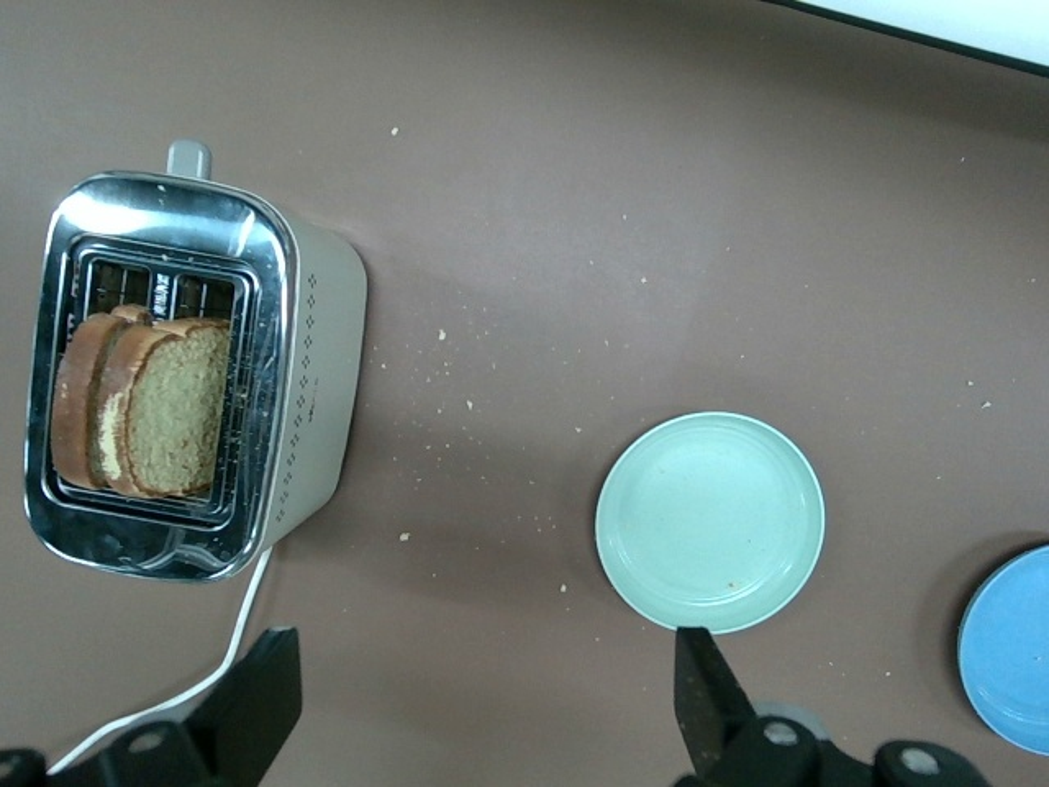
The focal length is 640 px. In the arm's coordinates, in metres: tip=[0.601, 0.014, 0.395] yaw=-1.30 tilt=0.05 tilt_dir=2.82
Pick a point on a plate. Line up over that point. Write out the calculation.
Plate: pixel (712, 500)
Where the gripper would land: (530, 413)
Gap right in the picture ≈ 0.160 m
Gap up in the picture ≈ -0.080 m
Picture right, in the arm's axes = (cos(yaw), sin(yaw)) = (cos(-1.30), sin(-1.30)) = (0.267, -0.964)
Picture up, in the arm's axes = (-sin(yaw), cos(yaw)) = (0.964, 0.267)
Move = gap right * picture right + gap up * picture up = 0.160 * (0.267, -0.964) + (-0.080) * (0.964, 0.267) = (-0.034, -0.176) m
Target = tip + move = (0.601, 0.014) + (-0.034, -0.176) = (0.567, -0.162) m
Length of the move = sqrt((-0.034)^2 + (-0.176)^2) = 0.179 m
Lined up before the move (within 0.02 m)? 0.179 >= 0.02, so no
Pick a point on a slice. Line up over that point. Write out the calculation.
Slice: pixel (161, 386)
Where the gripper would land: (530, 413)
Gap right in the picture ≈ -0.202 m
Gap up in the picture ≈ 0.050 m
Picture right, in the arm's axes = (cos(yaw), sin(yaw)) = (cos(-1.30), sin(-1.30)) = (0.267, -0.964)
Picture up, in the arm's axes = (-sin(yaw), cos(yaw)) = (0.964, 0.267)
Move = gap right * picture right + gap up * picture up = -0.202 * (0.267, -0.964) + 0.050 * (0.964, 0.267) = (-0.006, 0.208) m
Target = tip + move = (0.601, 0.014) + (-0.006, 0.208) = (0.595, 0.222) m
Length of the move = sqrt((-0.006)^2 + 0.208^2) = 0.208 m
Lined up before the move (within 0.02 m)? 0.208 >= 0.02, so no
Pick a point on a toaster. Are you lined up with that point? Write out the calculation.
Toaster: pixel (176, 245)
Where the gripper would land: (530, 413)
Gap right in the picture ≈ -0.201 m
Gap up in the picture ≈ 0.131 m
Picture right, in the arm's axes = (cos(yaw), sin(yaw)) = (cos(-1.30), sin(-1.30)) = (0.267, -0.964)
Picture up, in the arm's axes = (-sin(yaw), cos(yaw)) = (0.964, 0.267)
Move = gap right * picture right + gap up * picture up = -0.201 * (0.267, -0.964) + 0.131 * (0.964, 0.267) = (0.073, 0.229) m
Target = tip + move = (0.601, 0.014) + (0.073, 0.229) = (0.674, 0.243) m
Length of the move = sqrt(0.073^2 + 0.229^2) = 0.240 m
Lined up (within 0.02 m)? 0.240 >= 0.02, so no
